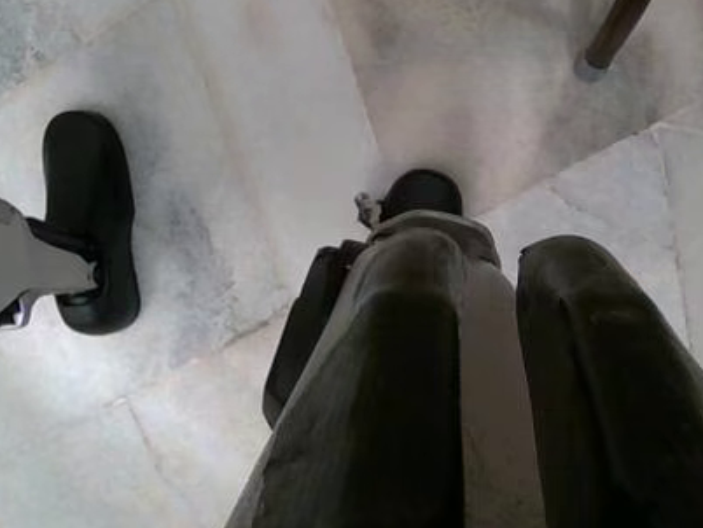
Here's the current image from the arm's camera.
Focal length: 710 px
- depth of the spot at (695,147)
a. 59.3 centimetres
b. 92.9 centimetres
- a. 59.3 centimetres
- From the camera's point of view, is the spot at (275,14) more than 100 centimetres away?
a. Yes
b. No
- b. No
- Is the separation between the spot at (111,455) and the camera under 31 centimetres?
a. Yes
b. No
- b. No
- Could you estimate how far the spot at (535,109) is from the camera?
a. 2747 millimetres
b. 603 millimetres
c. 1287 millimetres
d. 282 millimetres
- b. 603 millimetres
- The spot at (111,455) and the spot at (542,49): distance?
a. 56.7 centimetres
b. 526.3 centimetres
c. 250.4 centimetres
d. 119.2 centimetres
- a. 56.7 centimetres
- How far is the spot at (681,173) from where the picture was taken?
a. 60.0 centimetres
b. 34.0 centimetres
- a. 60.0 centimetres
